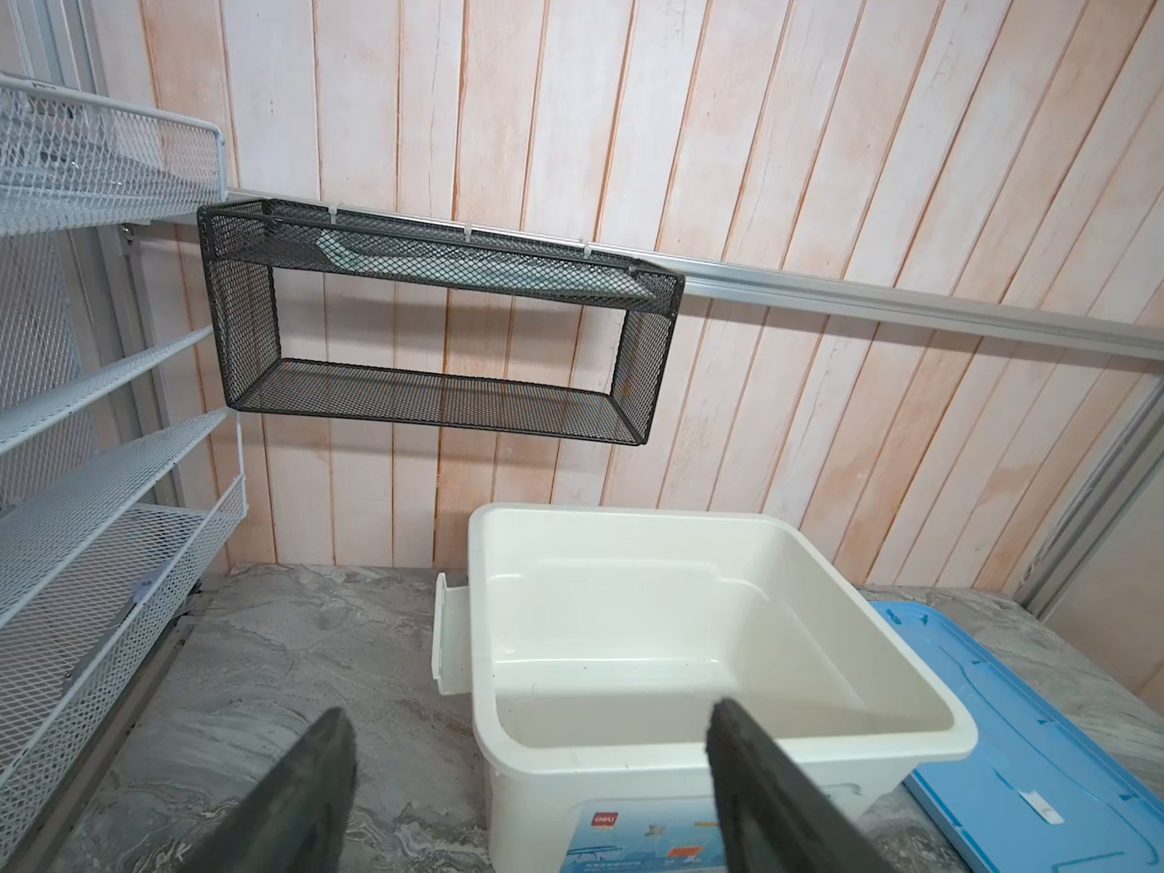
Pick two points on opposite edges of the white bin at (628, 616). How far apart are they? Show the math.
True span ≈ 34.4 cm
Opposite edges: (442, 689), (940, 680)
Span in the image = √((940 − 442)² + (689 − 680)²) = 498 px
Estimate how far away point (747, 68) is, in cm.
44.5
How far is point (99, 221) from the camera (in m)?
0.246
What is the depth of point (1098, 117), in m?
0.493
